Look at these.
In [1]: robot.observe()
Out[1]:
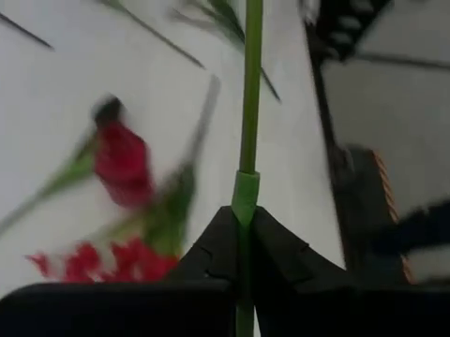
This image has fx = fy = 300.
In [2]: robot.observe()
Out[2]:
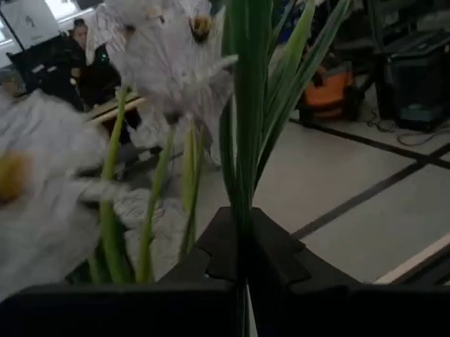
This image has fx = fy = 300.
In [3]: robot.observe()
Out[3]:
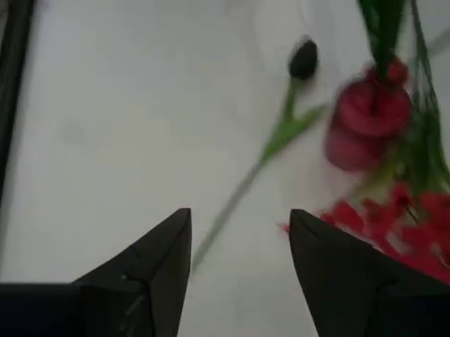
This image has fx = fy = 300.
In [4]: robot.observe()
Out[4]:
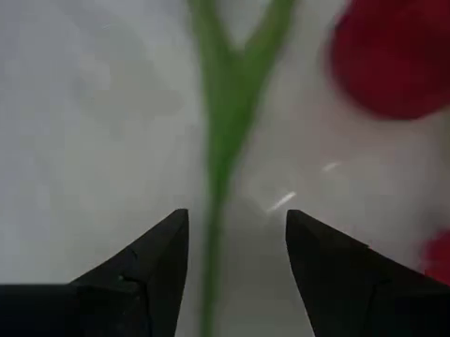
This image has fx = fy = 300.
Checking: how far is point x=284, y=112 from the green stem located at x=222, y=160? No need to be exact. 34 mm.
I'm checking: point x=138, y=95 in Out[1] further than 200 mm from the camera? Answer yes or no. Yes.
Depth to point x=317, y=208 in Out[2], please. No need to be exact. 1894 mm.
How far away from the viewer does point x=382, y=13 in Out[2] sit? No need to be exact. 3204 mm.
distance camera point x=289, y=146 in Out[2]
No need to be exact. 2762 mm.
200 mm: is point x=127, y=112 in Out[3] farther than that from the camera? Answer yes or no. Yes.
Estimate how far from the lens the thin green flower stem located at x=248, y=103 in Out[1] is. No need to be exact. 92 mm.
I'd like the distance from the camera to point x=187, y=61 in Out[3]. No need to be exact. 413 mm.
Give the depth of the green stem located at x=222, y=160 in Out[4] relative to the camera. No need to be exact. 125 mm.
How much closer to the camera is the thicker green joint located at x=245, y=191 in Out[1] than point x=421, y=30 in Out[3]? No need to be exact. 269 mm.
